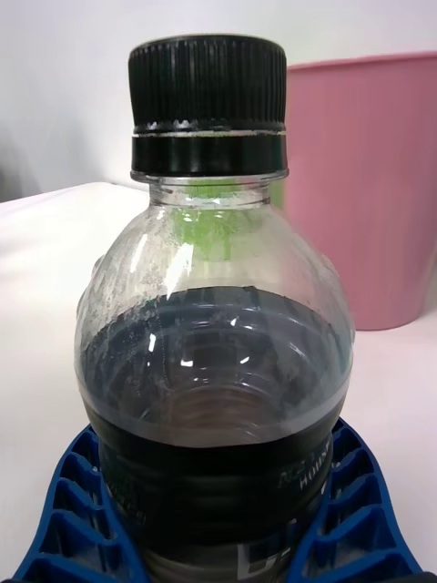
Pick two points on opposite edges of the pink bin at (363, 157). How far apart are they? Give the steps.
Physical size ≈ 21.4 cm
Edge pixels: (360, 59), (360, 328)
Size in pixels = 328 − 59 = 269 px
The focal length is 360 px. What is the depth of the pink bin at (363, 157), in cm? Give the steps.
Depth = focal length × physical size / size in pixels = 360 × 21.4 / 269 = 28.6 cm
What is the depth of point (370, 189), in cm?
27.2
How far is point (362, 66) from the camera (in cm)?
23.2
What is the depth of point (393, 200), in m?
0.273
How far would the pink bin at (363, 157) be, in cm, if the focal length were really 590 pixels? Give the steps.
Depth = focal length × physical size / size in pixels = 590 × 21.4 / 269 = 46.9 cm
